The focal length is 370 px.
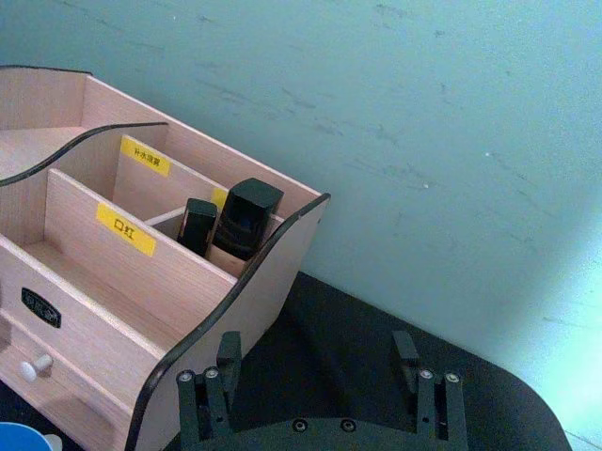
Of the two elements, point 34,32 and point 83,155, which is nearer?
point 83,155

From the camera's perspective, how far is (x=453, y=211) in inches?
14.98

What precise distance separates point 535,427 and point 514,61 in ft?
1.129

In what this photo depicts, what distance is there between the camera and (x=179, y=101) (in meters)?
0.425

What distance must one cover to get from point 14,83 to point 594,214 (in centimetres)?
53.2

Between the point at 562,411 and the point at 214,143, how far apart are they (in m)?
0.486

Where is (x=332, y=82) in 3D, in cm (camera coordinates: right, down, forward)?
(3.4, -14.4, 36.9)

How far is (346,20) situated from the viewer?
345 millimetres

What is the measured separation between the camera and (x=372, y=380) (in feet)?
1.091

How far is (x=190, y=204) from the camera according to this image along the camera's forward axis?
0.241 metres

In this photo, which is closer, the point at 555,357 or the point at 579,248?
the point at 579,248

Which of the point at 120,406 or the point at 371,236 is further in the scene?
the point at 371,236

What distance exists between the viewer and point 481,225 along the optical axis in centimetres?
37.7

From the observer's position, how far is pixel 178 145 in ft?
1.114

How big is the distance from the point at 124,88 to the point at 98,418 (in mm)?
366

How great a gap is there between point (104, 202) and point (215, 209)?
0.071 meters

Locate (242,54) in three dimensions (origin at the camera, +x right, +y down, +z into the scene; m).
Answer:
(-0.059, -0.179, 0.385)

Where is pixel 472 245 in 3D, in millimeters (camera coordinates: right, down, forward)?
(182, 21, 387)

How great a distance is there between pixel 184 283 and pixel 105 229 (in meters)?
0.068

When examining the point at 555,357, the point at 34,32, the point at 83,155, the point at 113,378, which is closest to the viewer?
the point at 113,378

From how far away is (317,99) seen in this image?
1.243 ft

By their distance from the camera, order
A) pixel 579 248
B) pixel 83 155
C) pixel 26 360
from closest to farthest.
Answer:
pixel 26 360, pixel 83 155, pixel 579 248

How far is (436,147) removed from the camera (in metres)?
0.363
